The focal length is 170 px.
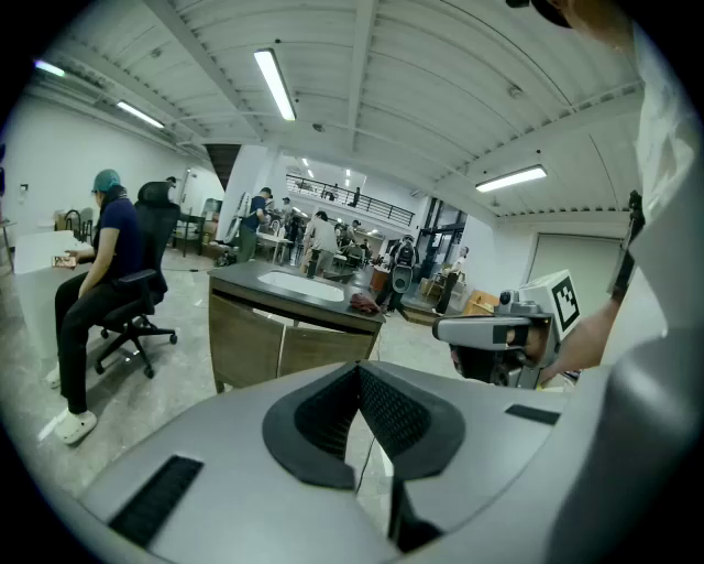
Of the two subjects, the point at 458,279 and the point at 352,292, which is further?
the point at 458,279

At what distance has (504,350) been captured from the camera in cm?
14.4

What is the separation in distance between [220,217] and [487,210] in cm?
635.3

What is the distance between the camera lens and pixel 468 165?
212.7 cm

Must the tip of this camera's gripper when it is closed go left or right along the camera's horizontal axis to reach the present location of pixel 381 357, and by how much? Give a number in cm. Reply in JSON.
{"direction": "right", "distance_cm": 27.2}

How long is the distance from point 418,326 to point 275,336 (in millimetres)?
2876

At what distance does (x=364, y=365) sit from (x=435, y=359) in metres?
2.343

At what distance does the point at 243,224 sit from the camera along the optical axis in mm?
2379

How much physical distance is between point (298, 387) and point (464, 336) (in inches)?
6.46

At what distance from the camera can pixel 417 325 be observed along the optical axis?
3053 mm

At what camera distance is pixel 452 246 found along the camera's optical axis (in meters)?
4.846

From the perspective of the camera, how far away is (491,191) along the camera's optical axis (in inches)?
97.86

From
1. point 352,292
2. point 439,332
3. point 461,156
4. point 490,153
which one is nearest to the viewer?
point 439,332

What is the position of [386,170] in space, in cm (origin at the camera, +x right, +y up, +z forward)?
(62.4, 218.9, 299.1)

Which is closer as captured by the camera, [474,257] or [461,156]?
[461,156]

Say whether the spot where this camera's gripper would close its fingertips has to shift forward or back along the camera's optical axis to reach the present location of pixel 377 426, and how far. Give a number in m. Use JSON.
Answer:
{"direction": "back", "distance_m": 0.029}

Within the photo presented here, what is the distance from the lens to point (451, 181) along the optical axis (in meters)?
2.719

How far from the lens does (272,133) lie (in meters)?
2.640

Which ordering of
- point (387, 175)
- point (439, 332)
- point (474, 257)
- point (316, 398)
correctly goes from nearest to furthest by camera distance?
point (316, 398), point (439, 332), point (387, 175), point (474, 257)

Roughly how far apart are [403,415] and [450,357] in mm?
2641

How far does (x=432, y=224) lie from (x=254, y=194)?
5319 mm

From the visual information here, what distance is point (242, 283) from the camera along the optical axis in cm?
61.7

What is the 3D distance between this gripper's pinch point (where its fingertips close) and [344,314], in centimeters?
58.1

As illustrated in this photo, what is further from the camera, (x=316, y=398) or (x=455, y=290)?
(x=455, y=290)

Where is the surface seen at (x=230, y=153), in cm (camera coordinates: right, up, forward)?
(-300.8, 300.6, 286.9)

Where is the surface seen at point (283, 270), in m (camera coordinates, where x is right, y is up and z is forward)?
(-0.471, 0.053, 1.031)

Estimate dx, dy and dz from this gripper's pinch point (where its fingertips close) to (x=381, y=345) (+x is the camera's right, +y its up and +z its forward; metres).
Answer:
(0.310, -0.781, 1.876)
